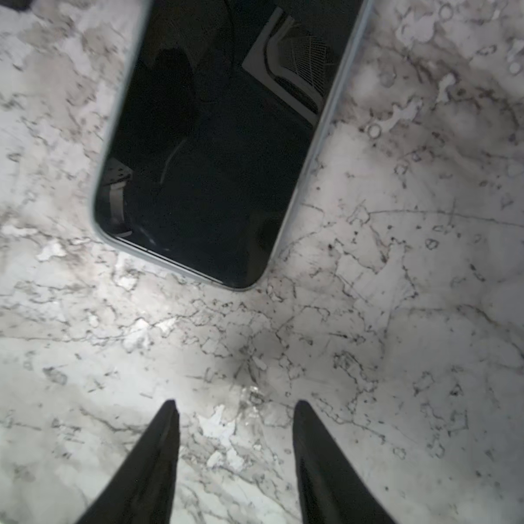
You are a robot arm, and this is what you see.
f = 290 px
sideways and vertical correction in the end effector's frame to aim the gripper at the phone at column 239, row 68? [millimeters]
Move 2 millimetres right and 96 millimetres up.
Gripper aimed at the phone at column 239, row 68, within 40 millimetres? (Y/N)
N.
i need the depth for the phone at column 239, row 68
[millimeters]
110 millimetres from the camera.
